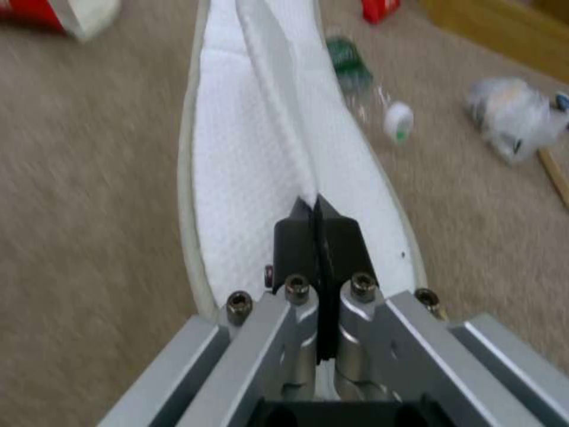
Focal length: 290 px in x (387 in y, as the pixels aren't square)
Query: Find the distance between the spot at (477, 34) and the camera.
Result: 76.4 cm
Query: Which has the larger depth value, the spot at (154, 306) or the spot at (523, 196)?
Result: The spot at (523, 196)
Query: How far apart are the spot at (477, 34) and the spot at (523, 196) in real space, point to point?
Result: 54.7 cm
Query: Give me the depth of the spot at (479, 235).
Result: 30.6 cm
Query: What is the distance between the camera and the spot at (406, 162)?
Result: 33.9 cm
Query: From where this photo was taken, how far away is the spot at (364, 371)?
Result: 9.2 cm
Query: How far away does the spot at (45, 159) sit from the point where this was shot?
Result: 19.3 cm
